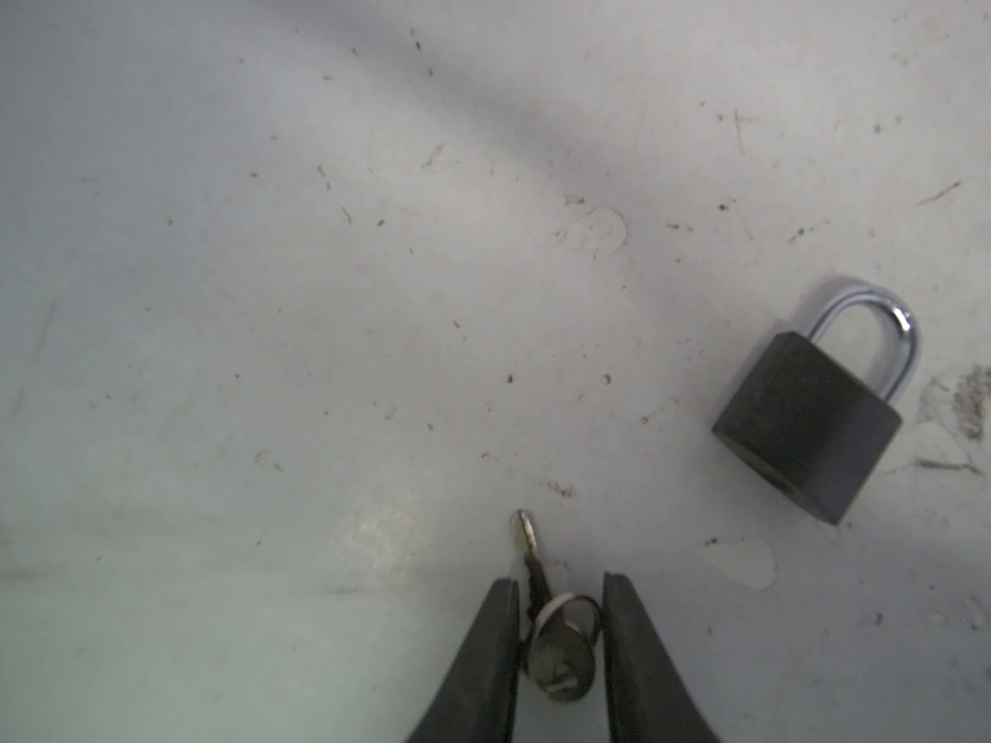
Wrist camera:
> False or true: from the camera, it is false that the key at x=560, y=649 is right of the shut padlock at x=805, y=417?
True.
> For someone standing across from the camera and looking straight back at it, is the key at x=560, y=649 to the right or left of the shut padlock at x=805, y=417?
Right.
> Using screen coordinates where y increases downward, is the dy needed to move a cursor from the key at x=560, y=649 to the shut padlock at x=805, y=417 positive or negative?
Negative.
